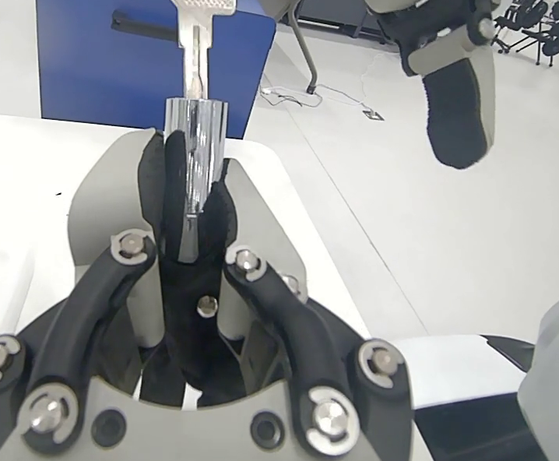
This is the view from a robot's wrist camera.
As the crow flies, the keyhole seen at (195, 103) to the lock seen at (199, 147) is 14 millimetres.
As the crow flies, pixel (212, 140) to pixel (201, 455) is 81 millimetres.
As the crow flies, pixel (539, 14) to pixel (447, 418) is 6549 millimetres.
